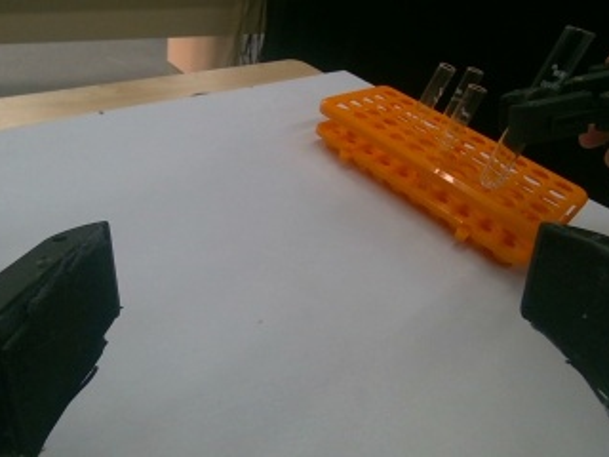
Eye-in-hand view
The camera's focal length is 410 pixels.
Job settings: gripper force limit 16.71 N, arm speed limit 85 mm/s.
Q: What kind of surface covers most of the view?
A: Most of the view is a plain, flat white surface.
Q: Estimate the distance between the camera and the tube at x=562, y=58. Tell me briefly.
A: Roughly 243 mm from the viewpoint.
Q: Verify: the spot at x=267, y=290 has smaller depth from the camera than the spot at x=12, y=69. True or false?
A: True
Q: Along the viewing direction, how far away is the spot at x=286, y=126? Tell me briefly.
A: 471 mm or so.
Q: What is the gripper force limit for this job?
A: The gripper force limit is 16.71 N.
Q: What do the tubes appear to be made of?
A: They appear to be made of clear glass or a similar transparent material.
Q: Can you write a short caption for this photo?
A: A dark gripper holds a clear test tube over an orange rack on a white tabletop.
